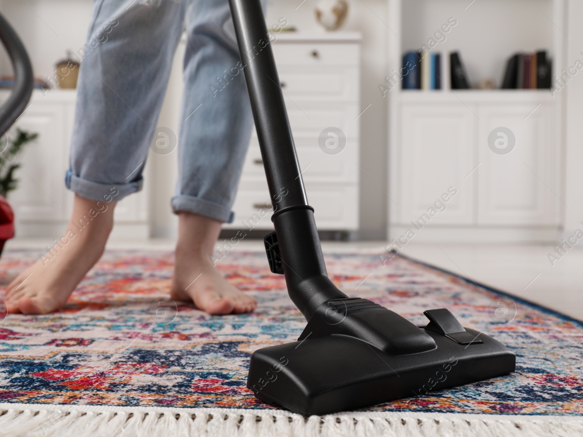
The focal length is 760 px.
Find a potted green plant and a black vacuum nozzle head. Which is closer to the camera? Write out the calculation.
Potted green plant: at (0, 150), depth ≈ 243.4 cm
Black vacuum nozzle head: at (374, 362), depth ≈ 77.5 cm
Depths: 77.5 < 243.4
Answer: black vacuum nozzle head
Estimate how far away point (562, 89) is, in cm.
242.2
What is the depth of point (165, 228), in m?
2.697
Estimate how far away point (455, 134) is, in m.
2.436
